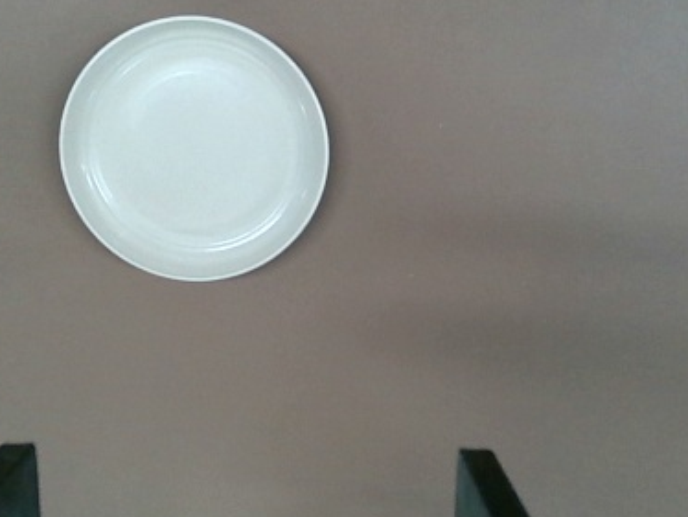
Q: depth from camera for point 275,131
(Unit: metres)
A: 0.534
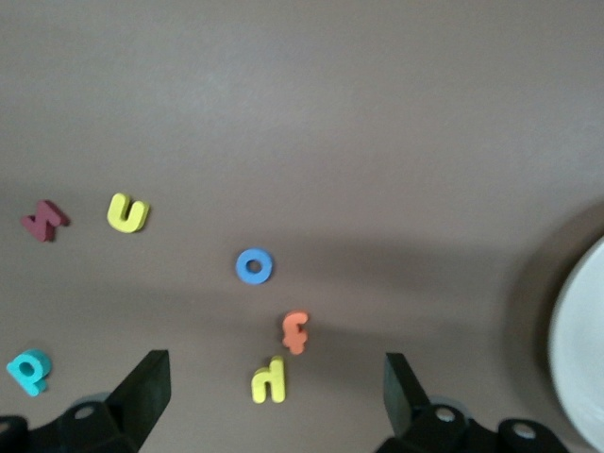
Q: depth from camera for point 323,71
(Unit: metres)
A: 0.242
